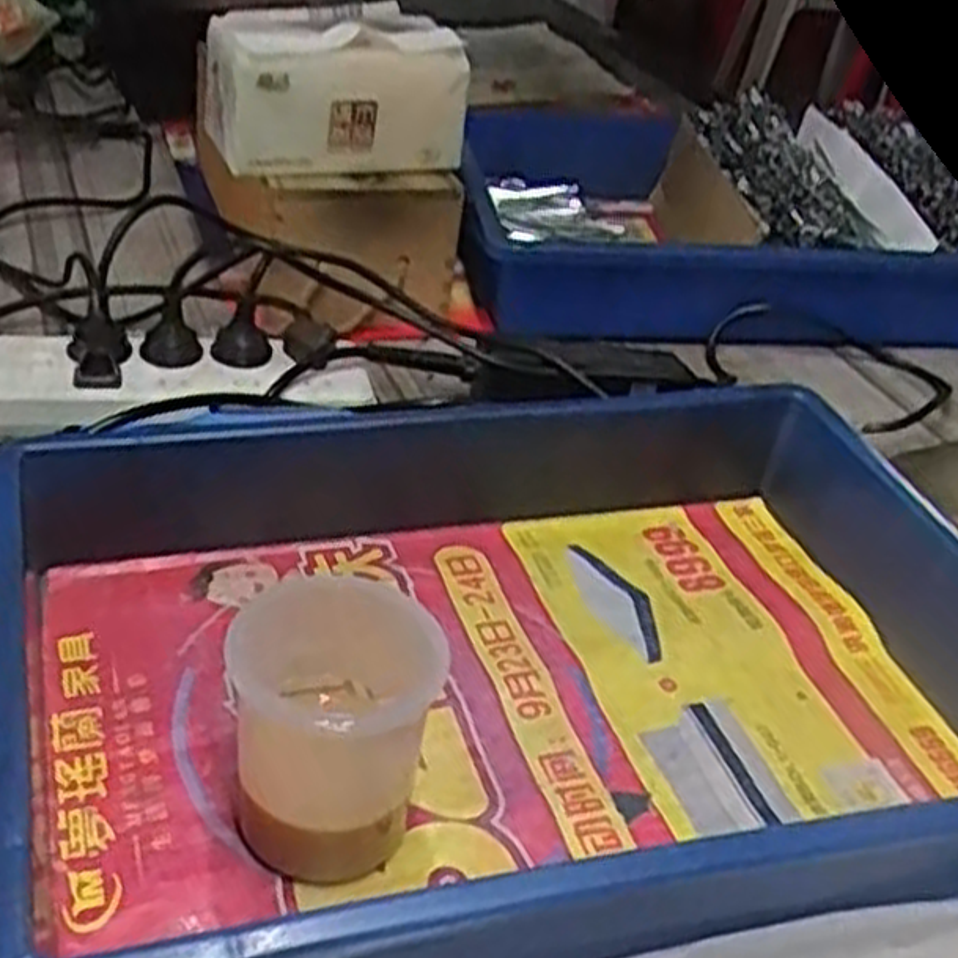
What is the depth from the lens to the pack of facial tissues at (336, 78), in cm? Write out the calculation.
Opposite edges: (203, 94), (469, 86)
Physical size across the view ≈ 16.9 cm
Apparent size = √((469 - 203)² + (94 - 86)²) = 266 px
Focal length ≈ 1170 px
Distance from the camera = focal length · physical size / apparent size = 1170 · 16.9 / 266 = 74.3 cm
